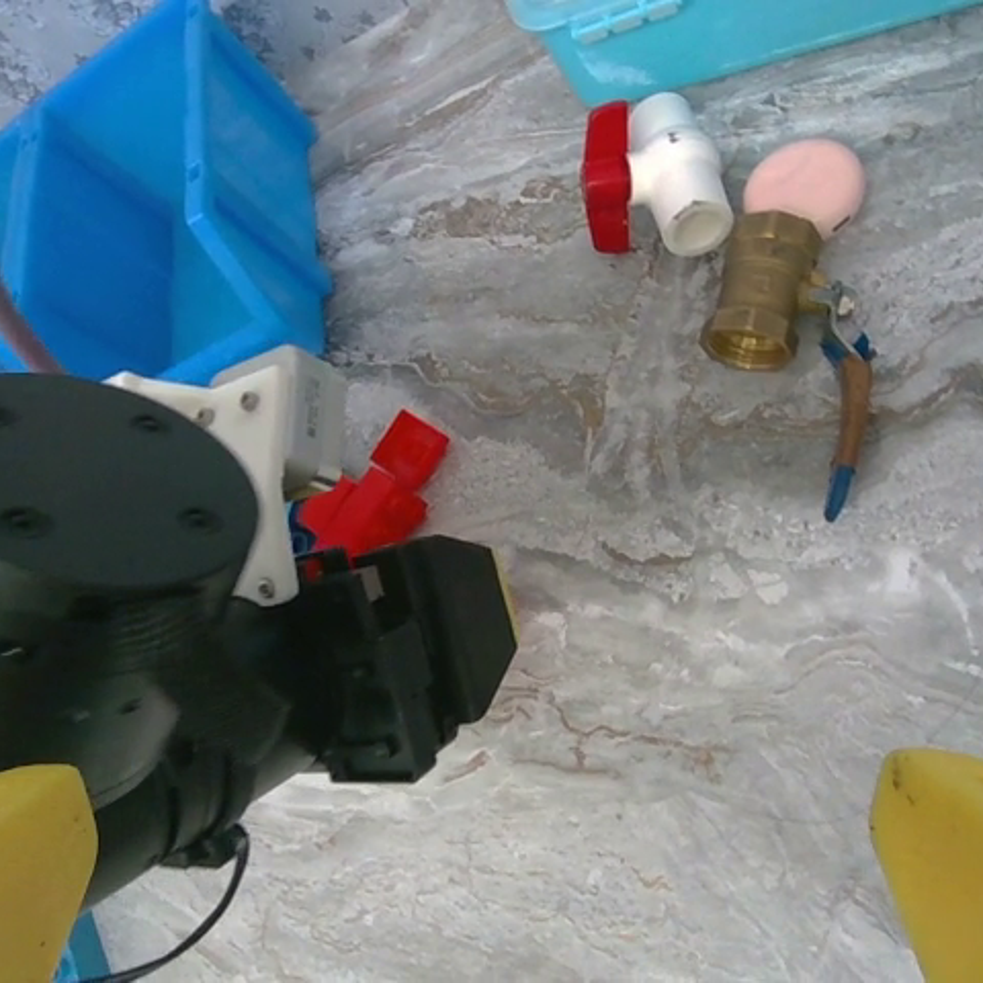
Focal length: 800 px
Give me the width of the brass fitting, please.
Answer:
3.9 cm
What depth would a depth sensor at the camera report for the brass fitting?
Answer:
31.7 cm
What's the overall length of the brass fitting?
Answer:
6.3 cm
